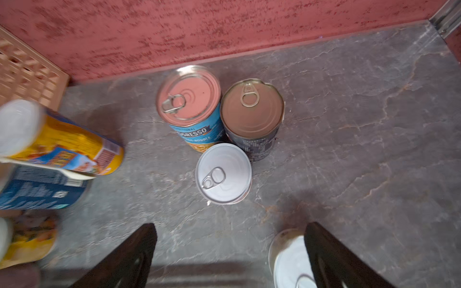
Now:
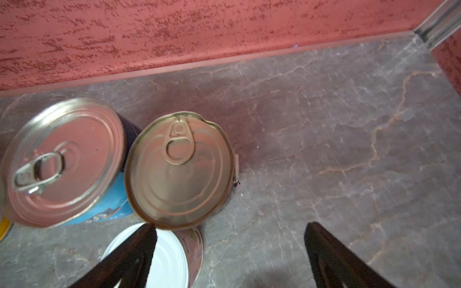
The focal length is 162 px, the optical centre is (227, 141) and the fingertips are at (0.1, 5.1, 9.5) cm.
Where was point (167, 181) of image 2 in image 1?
[243, 115]
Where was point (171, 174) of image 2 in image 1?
[245, 111]
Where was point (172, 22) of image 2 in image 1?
[227, 22]
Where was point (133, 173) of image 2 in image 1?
[223, 109]
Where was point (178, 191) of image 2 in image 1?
[250, 120]
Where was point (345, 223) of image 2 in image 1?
[359, 162]
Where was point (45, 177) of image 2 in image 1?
[176, 106]
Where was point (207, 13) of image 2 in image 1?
[253, 14]
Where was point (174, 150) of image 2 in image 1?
[247, 99]
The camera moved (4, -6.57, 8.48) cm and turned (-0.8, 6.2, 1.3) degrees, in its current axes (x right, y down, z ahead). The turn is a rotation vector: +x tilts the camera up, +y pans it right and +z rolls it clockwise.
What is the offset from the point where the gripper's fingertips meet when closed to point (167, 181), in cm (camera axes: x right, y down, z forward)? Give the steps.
In image 1: (243, 115)
Lens distortion: small, but non-square pixels can throw off triangulation
Depth ~ 10.7 cm
Right of the camera = (x - centre x) * depth / focal length = (167 - 227) * 10.7 / 162 = -4.0 cm
Down from the camera = (y - centre y) * depth / focal length = (181 - 141) * 10.7 / 162 = 2.6 cm
From the fingertips = (right, down, depth) - fingertips = (-4.0, 2.6, 10.7) - (0.1, 5.1, 9.5) = (-4.1, -2.5, 1.2) cm
Would closing now pinch that exact spot? no
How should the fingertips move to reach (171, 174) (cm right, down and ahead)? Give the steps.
In image 1: (245, 111)
Lens distortion: small, but non-square pixels can throw off triangulation
Depth ~ 10.8 cm
Right of the camera ~ -3.8 cm
Down from the camera ~ 2.0 cm
From the fingertips = (right, down, depth) - fingertips = (-3.8, 2.0, 10.8) - (0.1, 5.1, 9.5) = (-3.9, -3.1, 1.3) cm
Would closing now pinch that exact spot? no
